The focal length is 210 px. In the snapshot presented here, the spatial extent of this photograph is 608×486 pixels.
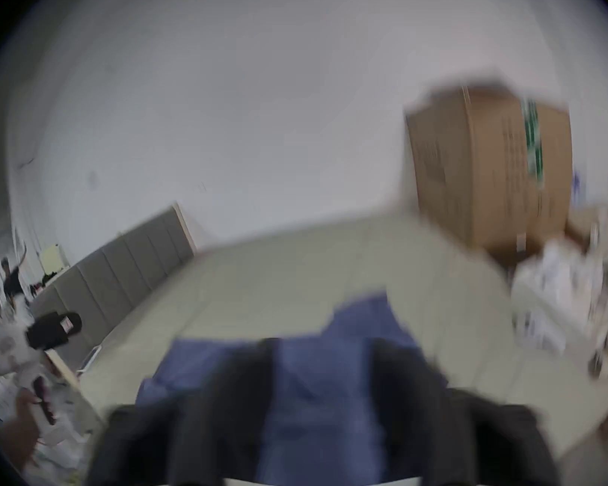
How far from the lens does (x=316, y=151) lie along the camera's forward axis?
1.074 m

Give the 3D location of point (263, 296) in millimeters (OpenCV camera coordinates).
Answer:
(-138, 181, 699)

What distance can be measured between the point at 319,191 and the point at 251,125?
546mm

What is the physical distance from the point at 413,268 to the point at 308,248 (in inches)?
19.34

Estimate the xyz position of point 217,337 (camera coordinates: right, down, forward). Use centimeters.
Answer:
(-25.7, 27.2, 55.0)

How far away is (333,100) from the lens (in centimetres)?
94.0

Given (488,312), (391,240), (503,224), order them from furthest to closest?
(391,240)
(503,224)
(488,312)

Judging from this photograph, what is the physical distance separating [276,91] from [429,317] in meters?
1.213

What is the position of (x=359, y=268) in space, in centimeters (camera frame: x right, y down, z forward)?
(18.5, 8.5, 69.0)

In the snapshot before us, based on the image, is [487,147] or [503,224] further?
[503,224]

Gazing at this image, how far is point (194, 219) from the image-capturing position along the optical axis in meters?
1.372

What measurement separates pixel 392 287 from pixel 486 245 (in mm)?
363

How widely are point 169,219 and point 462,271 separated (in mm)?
1538

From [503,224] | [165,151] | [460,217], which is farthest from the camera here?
[165,151]

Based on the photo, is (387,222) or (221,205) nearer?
(387,222)

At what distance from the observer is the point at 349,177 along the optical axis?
1.097m

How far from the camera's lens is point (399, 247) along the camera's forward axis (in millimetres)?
740

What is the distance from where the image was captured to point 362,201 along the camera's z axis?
44.72 inches

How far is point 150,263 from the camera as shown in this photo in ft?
3.290

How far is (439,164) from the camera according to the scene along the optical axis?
2.270ft

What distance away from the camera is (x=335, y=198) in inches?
45.63

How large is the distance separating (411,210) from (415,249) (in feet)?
1.560

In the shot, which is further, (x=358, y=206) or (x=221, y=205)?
(x=221, y=205)
